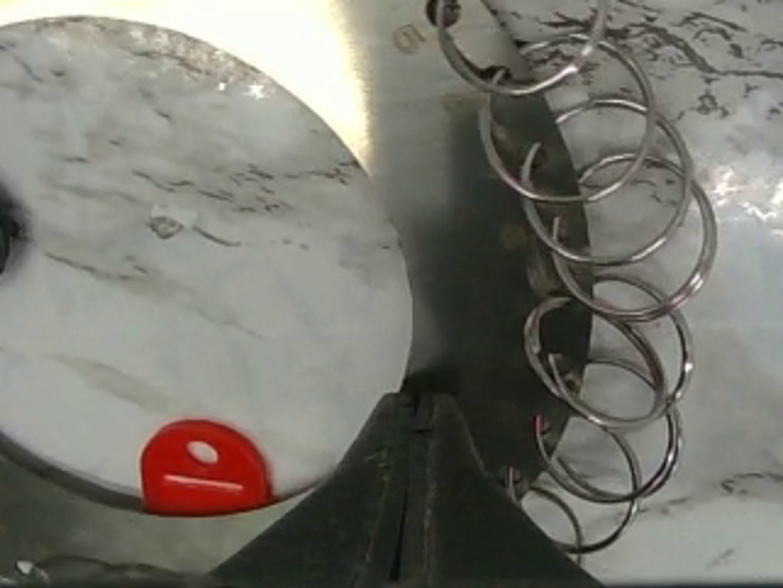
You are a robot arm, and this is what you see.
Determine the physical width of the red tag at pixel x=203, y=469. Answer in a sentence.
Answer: The physical width of the red tag at pixel x=203, y=469 comes out to 2.3 centimeters.
